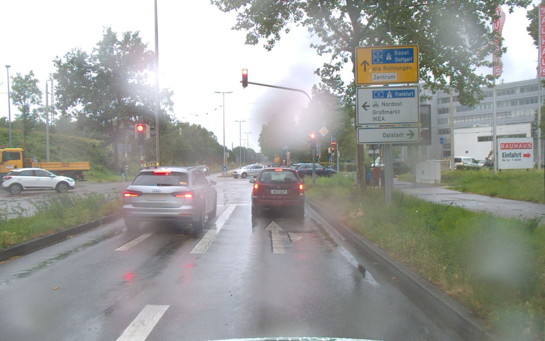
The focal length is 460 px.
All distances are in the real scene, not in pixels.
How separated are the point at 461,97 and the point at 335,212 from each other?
5.07 meters

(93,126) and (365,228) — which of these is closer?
(365,228)

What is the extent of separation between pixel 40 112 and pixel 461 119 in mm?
50351

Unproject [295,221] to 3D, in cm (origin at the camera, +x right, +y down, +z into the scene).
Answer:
(51, 146, 1302)

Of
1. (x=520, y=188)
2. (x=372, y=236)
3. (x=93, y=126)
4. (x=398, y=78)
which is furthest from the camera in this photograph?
(x=93, y=126)

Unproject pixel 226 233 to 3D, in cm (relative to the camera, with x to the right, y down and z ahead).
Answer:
(-114, 142, 1045)

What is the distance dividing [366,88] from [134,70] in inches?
2528

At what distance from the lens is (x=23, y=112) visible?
174ft

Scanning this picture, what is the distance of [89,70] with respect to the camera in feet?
222

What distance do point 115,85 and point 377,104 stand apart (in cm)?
5753

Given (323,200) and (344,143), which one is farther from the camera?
(323,200)

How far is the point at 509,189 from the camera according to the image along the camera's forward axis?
65.3 ft

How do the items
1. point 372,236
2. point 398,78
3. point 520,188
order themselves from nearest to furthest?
point 372,236 → point 398,78 → point 520,188

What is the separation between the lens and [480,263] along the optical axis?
640 centimetres

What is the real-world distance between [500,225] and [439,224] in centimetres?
256

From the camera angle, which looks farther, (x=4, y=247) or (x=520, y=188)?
(x=520, y=188)

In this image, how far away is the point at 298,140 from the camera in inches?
578

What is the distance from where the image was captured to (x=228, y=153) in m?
61.4

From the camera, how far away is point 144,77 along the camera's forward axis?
249ft

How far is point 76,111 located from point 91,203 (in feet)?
210

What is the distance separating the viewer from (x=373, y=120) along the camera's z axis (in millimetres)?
14420

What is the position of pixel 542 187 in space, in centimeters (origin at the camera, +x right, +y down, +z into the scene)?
(1171, 81, 2023)

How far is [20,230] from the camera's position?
865cm
